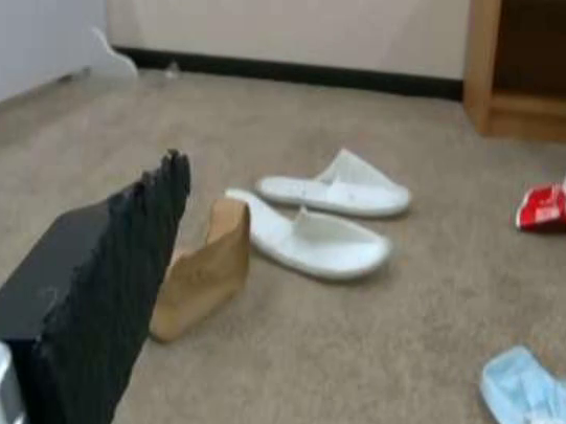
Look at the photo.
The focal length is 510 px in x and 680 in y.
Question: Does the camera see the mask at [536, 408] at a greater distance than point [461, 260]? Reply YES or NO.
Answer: NO

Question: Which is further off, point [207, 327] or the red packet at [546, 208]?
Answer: the red packet at [546, 208]

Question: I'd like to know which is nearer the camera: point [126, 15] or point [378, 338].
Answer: point [378, 338]

